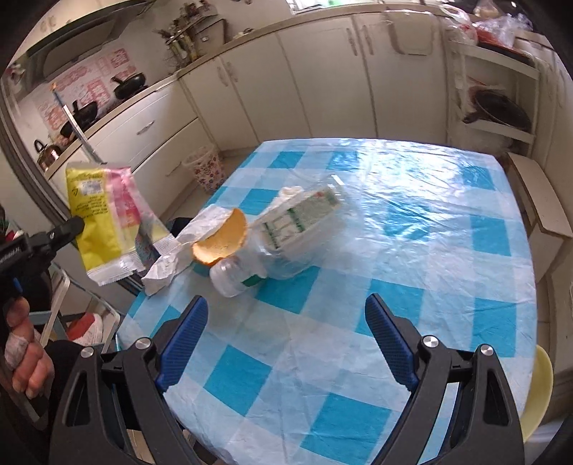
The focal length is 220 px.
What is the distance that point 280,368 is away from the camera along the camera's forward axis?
6.73 inches

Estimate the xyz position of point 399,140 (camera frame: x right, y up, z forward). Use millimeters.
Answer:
(560, 496, 915)

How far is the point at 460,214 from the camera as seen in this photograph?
205mm

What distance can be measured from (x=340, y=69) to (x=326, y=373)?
1.08 metres

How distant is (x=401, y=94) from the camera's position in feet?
2.37

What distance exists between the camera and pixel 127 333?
237 mm

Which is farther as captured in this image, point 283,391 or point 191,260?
point 191,260

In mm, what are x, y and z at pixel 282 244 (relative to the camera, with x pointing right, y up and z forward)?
(-3, -4, 189)

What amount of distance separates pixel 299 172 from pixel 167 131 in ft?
3.93

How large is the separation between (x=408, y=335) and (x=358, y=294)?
0.404 ft

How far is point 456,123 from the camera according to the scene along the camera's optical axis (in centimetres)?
61.4

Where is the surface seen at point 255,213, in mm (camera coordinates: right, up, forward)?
(-46, 38, 321)

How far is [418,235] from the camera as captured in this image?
21.2 centimetres

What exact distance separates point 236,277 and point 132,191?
170 mm

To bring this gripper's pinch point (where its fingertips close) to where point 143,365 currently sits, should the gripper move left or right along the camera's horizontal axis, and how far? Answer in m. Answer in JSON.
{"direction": "left", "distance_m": 0.052}

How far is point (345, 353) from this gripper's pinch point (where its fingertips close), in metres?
0.08

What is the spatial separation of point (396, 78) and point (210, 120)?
117.3 centimetres

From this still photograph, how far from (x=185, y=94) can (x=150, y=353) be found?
1588 mm

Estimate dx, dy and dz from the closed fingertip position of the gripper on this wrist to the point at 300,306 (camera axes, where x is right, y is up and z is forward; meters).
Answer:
(0.012, -0.028, 0.078)

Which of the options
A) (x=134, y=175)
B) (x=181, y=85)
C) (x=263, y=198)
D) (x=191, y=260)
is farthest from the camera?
(x=181, y=85)

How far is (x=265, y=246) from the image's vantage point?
0.19 m

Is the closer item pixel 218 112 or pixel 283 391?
pixel 283 391

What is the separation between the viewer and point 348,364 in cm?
15.6

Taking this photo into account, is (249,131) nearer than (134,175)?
No

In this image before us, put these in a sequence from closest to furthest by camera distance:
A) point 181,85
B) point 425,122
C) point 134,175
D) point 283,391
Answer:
point 283,391 → point 425,122 → point 134,175 → point 181,85

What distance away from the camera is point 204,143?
1.36 meters

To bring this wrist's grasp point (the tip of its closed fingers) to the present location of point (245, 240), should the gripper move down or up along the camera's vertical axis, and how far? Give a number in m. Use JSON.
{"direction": "up", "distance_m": 0.036}
